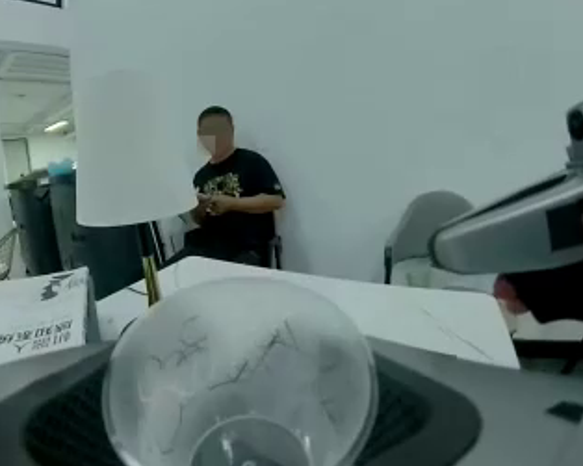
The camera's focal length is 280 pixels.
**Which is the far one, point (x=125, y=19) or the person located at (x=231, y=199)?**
Point (x=125, y=19)

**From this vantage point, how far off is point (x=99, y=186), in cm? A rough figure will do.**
24 cm

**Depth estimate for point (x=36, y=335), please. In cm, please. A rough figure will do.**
22 cm

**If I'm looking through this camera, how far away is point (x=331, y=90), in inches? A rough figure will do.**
49 in

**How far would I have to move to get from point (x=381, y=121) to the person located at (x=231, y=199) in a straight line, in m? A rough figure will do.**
0.78 m

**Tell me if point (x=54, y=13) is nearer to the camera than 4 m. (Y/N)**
Y

